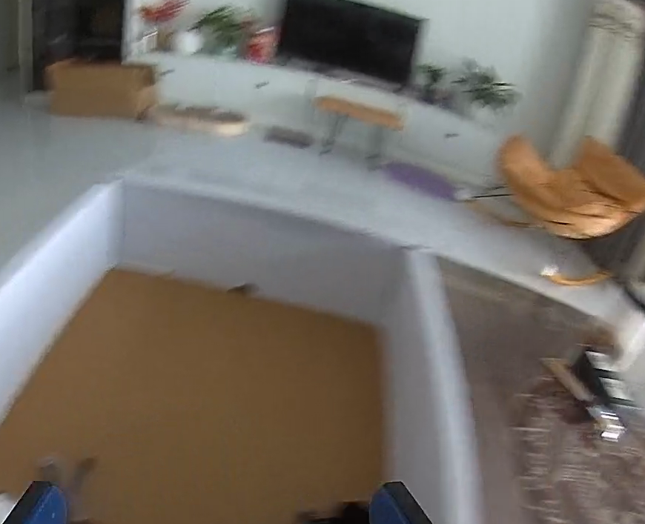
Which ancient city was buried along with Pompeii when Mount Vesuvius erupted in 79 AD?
Herculaneum was also buried by that eruption.
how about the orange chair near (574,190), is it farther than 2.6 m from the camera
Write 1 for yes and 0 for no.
0
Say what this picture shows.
A blurry view from a gripper looks over a big open box with a brown bottom, with a living room behind it.
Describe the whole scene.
A large open box with white walls and a brown base fills the lower left, with dark blue gripper tips at the bottom edge. Behind it is a pale living room floor with a long white cabinet, potted plants and a TV along the wall. A tan-orange lounge chair stands by the curtains on the right, near a patterned rug.
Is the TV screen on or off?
The screen is dark, so it looks switched off.
